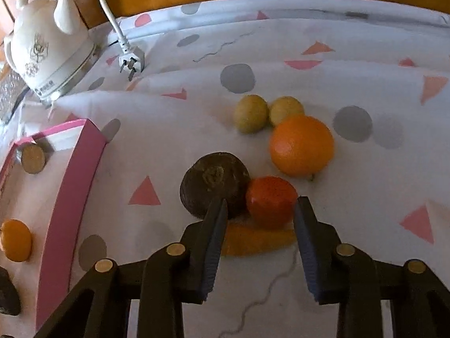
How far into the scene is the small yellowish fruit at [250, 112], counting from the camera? About 17.3 centimetres.
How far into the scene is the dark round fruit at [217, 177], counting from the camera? About 14.0 centimetres.
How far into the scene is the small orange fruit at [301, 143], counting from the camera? About 13.5 centimetres.
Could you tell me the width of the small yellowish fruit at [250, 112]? About 2.5 centimetres.
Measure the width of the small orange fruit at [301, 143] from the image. About 3.8 centimetres.
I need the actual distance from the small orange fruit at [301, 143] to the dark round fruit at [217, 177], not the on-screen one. About 5.2 centimetres.
